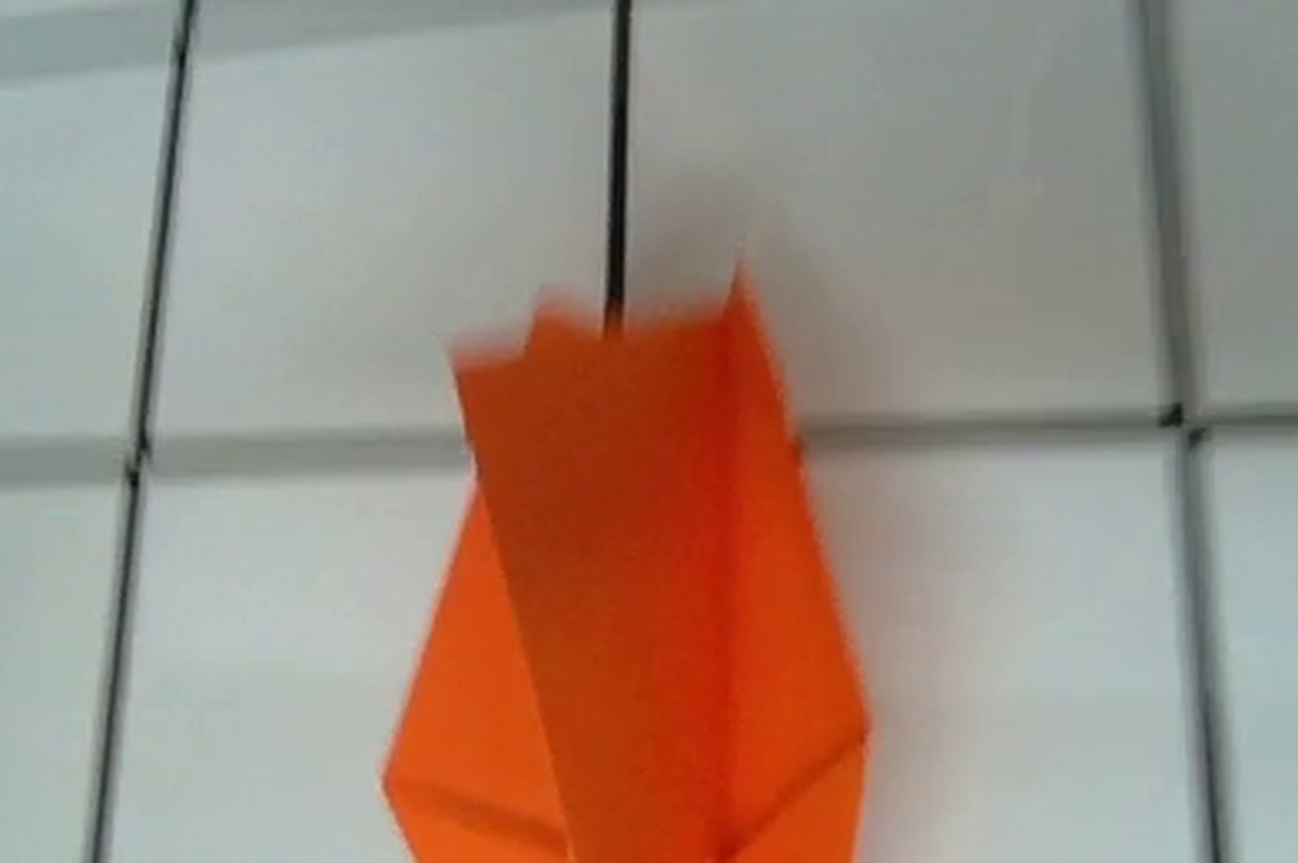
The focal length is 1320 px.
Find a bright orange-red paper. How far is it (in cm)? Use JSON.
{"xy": [625, 761], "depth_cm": 20.1}
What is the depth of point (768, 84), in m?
0.256
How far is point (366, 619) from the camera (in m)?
0.251
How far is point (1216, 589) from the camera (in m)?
0.216
